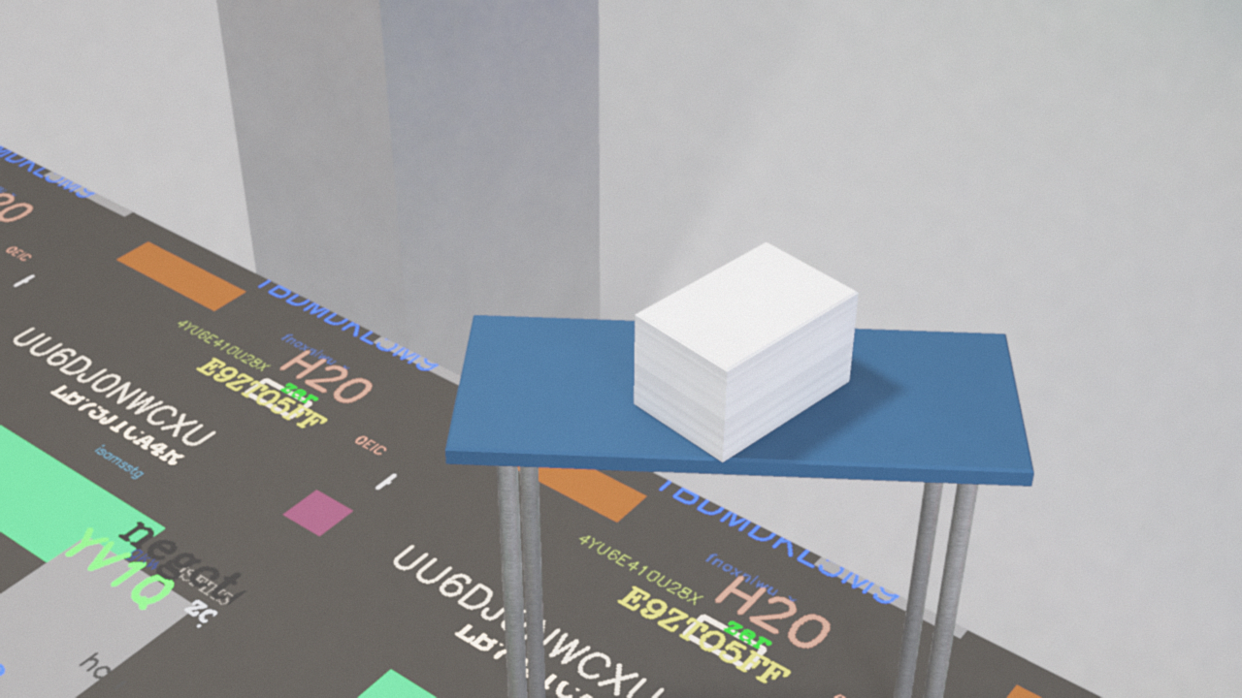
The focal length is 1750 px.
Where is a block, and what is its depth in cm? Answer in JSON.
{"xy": [743, 349], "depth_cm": 58.8}
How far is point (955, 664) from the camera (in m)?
0.811
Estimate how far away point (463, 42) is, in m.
1.575
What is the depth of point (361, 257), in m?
1.660
